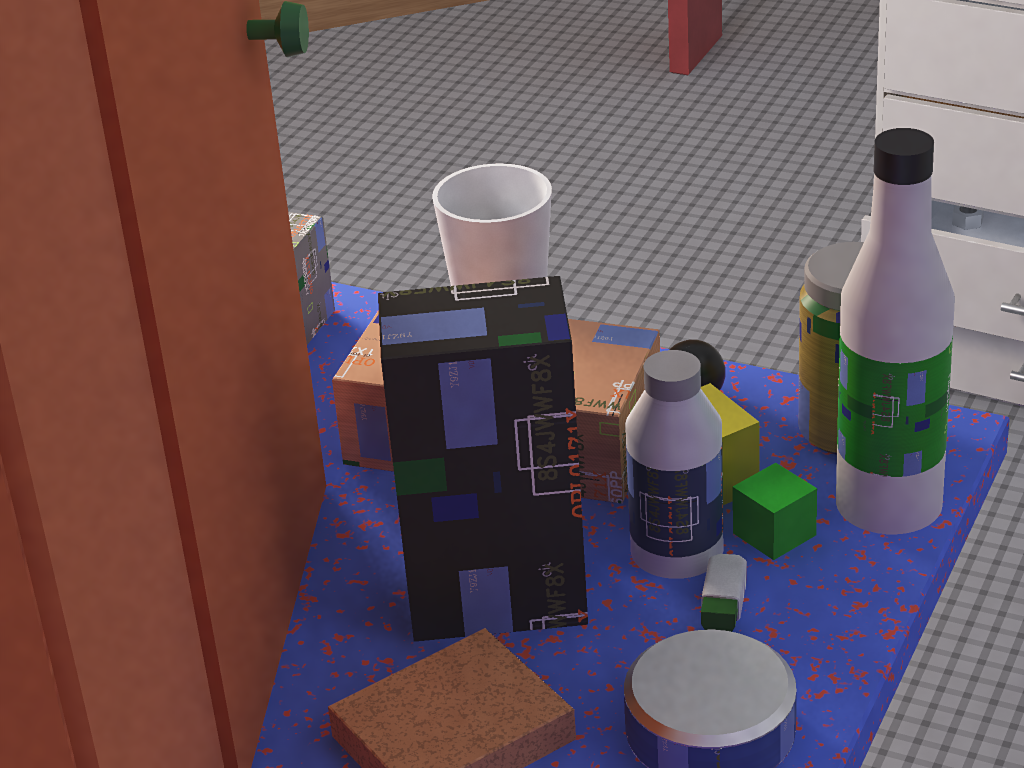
Operator: Along its longest axis, how long is the bottle at pixel 674,470? (Unit: mm)
Robot: 130 millimetres.
Operator: What's the depth to the bottle at pixel 674,470? (Unit: mm)
Robot: Roughly 1151 millimetres from the viewpoint.
Operator: Width across the bottle at pixel 674,470, please. (Unit: mm)
Robot: 51 millimetres wide.
Operator: What's the range from the camera to the can at pixel 710,703? (Unit: mm)
Robot: I'd say 1058 millimetres.
Operator: Find the depth of the box at pixel 455,712. (Unit: mm)
Robot: The box at pixel 455,712 sits about 1083 millimetres away.
Operator: how far is the bottle at pixel 674,470 from the can at pixel 710,703 in real life
(Unit: mm)
Robot: Just about 145 millimetres.
